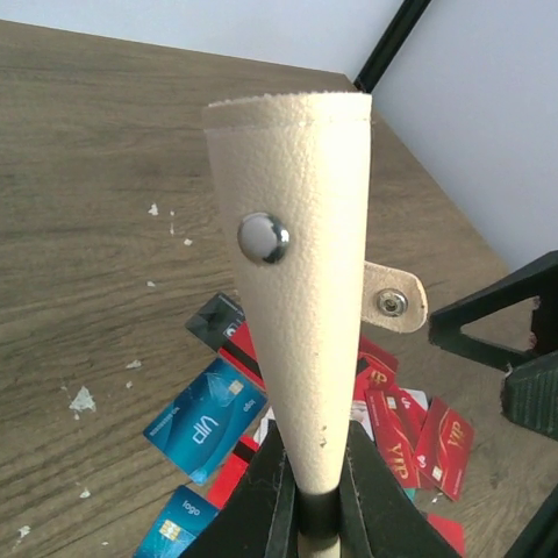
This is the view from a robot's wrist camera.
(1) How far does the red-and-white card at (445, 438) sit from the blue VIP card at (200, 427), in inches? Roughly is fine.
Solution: 9 in.
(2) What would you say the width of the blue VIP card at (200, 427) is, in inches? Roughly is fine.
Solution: 2 in.
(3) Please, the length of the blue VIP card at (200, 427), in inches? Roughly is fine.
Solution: 3 in.
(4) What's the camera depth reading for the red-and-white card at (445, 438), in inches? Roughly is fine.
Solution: 17 in.
